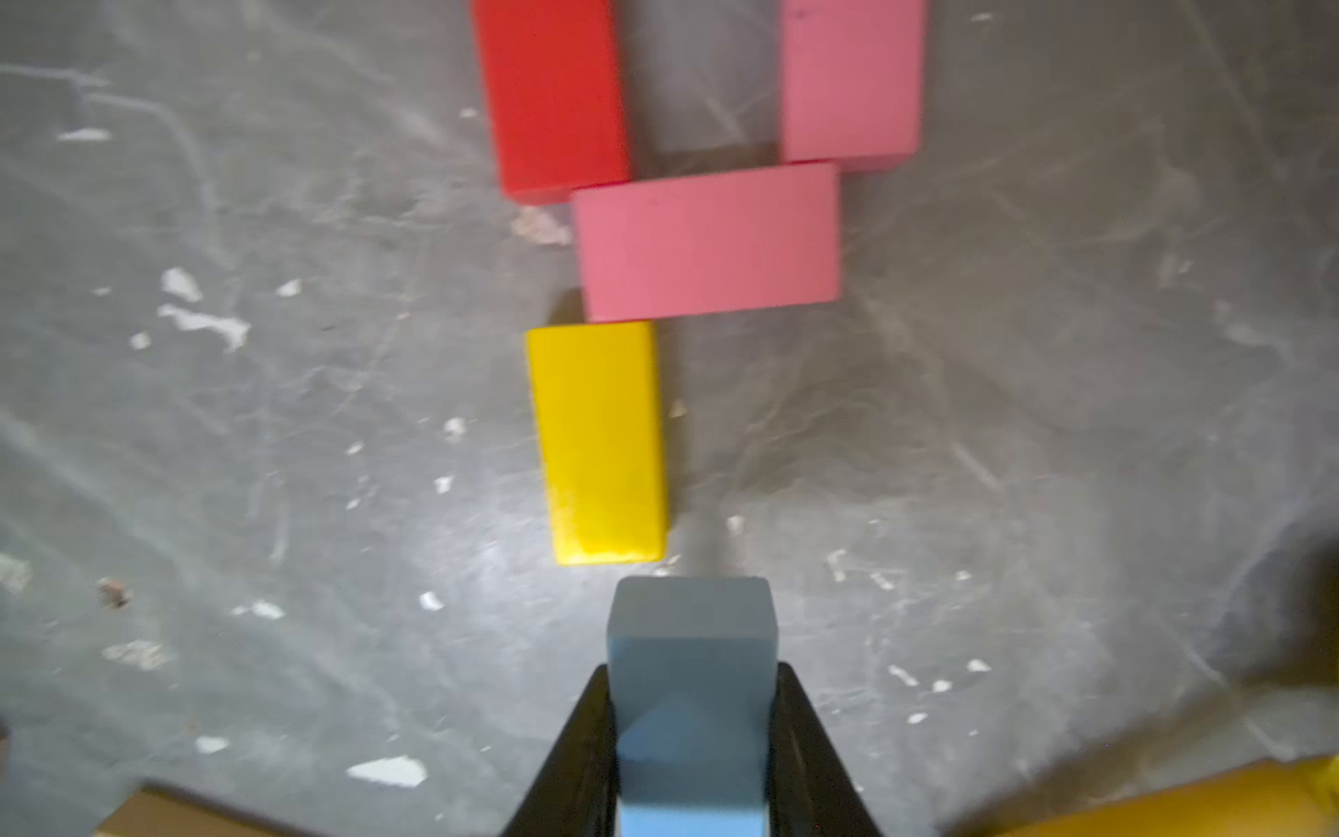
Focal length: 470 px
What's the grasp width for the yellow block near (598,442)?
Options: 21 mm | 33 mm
33 mm

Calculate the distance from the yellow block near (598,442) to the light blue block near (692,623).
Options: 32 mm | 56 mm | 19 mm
56 mm

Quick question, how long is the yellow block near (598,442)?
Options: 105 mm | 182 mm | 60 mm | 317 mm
60 mm

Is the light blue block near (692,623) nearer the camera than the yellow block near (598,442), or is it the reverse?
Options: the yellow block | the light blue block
the light blue block

